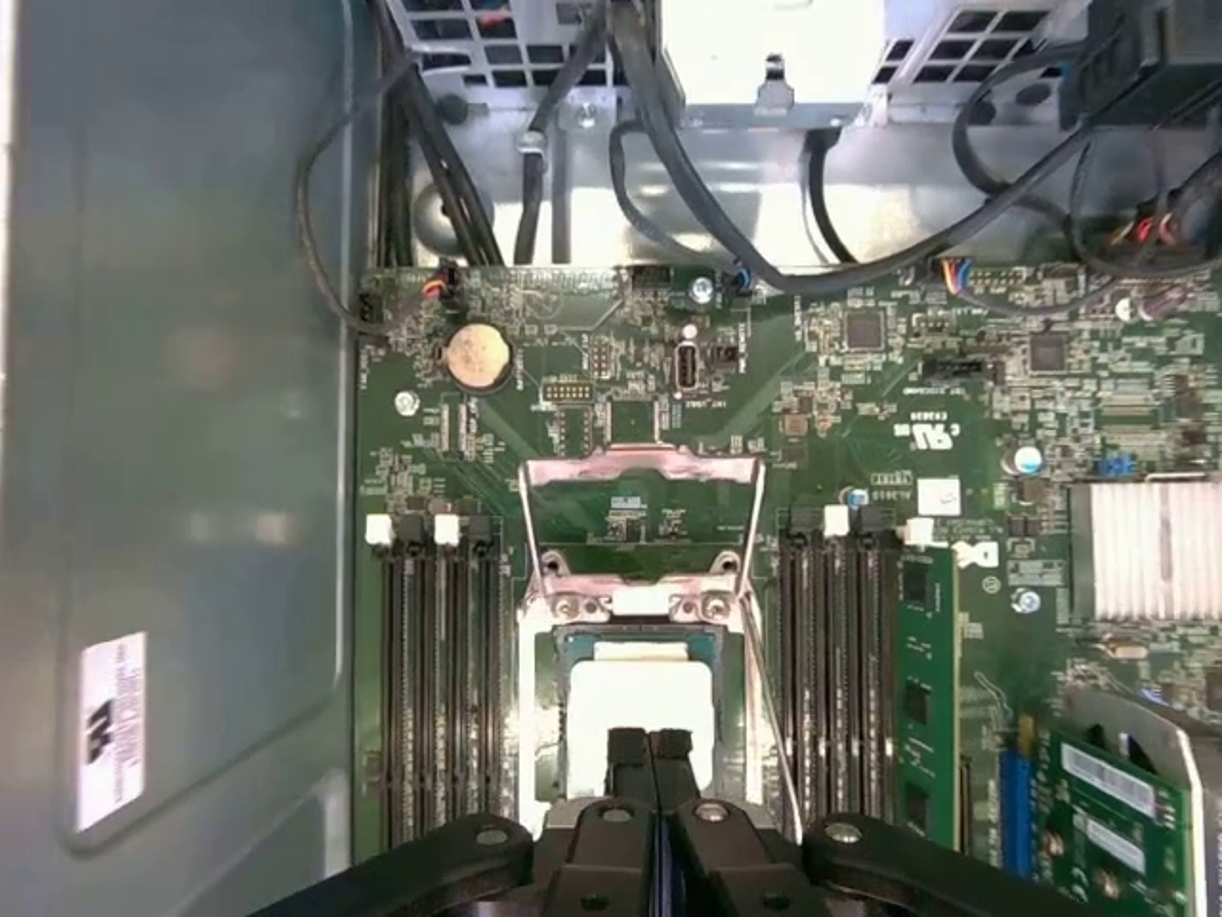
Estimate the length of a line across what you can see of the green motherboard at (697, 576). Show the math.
Physical size: about 22.7 cm
Opposite edges: (355, 570), (1088, 583)
Apparent size = sqrt((1088 - 355)^2 + (583 - 570)^2) = 733 px
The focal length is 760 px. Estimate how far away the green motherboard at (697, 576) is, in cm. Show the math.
Depth = focal length * physical size / apparent size = 760 * 22.7 / 733 = 23.5 cm
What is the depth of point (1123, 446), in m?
0.236
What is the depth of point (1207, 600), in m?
0.226
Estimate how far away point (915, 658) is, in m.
0.218
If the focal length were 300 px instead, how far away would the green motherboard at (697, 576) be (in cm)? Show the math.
Depth = focal length * physical size / apparent size = 300 * 22.7 / 733 = 9.3 cm
